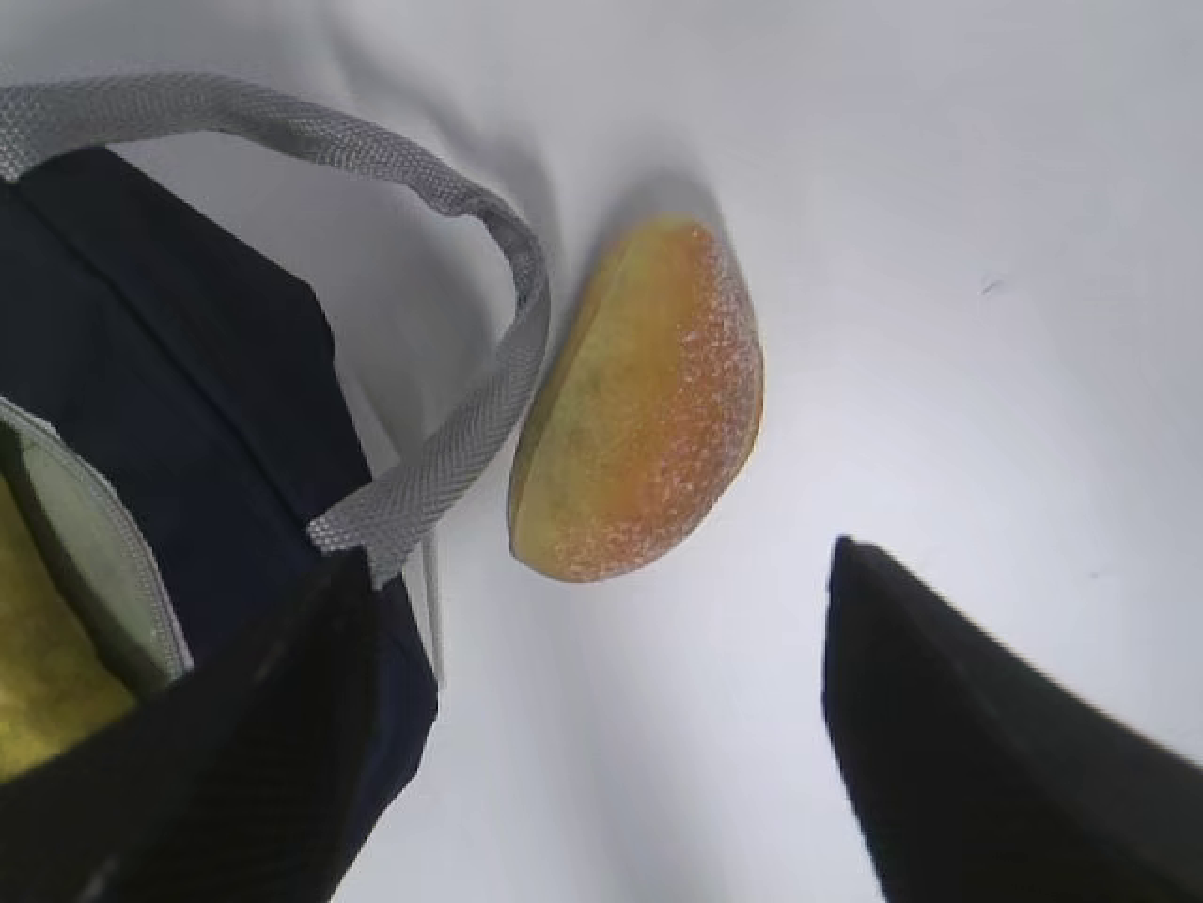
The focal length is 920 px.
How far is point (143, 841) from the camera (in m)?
0.063
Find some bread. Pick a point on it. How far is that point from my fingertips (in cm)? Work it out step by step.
Where the fingertips would meet: at (596, 610), depth ≈ 12.1 cm
Bread: at (641, 427), depth ≈ 25.0 cm
Ahead = object depth − fingertip depth = 25.0 − 12.1 = 12.9 cm
Right of the fingertips ≈ 1.1 cm
Down from the fingertips ≈ -2.2 cm
Straight-line distance = √(ahead² + right² + down²) = √(12.9² + 1.1² + (-2.2)²) = 13.1 cm
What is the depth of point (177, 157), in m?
0.333
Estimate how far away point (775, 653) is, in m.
0.325
